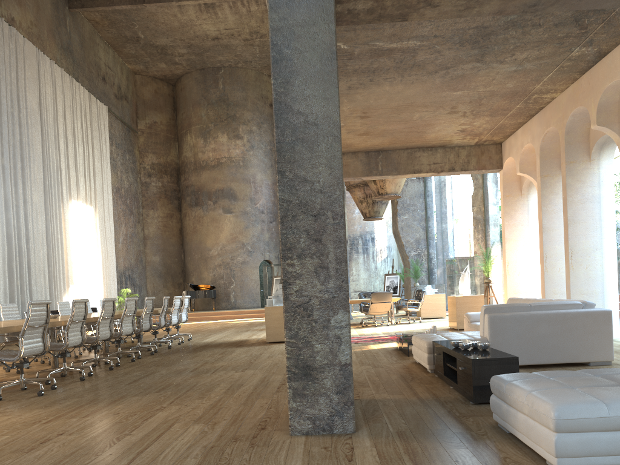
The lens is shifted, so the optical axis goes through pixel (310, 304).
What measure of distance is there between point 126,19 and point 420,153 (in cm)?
1488

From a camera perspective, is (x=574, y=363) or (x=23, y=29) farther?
(x=23, y=29)

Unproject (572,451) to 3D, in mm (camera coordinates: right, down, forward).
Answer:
(1277, 718, 2589)

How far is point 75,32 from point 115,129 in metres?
4.05

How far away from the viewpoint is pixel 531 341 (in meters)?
5.84

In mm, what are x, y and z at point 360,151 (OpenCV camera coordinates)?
(1054, -3198, 11094)

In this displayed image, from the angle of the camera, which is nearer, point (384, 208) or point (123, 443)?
point (123, 443)

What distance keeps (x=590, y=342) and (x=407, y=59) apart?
4.07m

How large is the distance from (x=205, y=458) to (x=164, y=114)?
84.0ft

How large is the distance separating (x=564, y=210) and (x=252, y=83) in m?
20.1

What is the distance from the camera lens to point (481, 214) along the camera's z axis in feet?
50.2

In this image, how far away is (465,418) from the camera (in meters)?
3.82

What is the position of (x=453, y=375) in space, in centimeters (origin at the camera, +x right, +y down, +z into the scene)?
(143, 70, 528)

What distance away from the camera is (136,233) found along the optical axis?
2410 cm

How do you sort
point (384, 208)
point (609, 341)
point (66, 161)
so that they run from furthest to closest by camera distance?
point (384, 208) → point (66, 161) → point (609, 341)

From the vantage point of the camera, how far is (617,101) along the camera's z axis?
7.19 meters

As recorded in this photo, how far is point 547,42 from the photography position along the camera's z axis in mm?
6456

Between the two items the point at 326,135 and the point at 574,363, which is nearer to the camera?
the point at 326,135

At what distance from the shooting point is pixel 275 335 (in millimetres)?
10390

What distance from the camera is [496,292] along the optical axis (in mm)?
24756

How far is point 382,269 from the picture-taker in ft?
82.4

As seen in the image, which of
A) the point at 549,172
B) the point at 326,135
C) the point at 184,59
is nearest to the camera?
the point at 326,135

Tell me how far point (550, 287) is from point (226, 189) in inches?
713
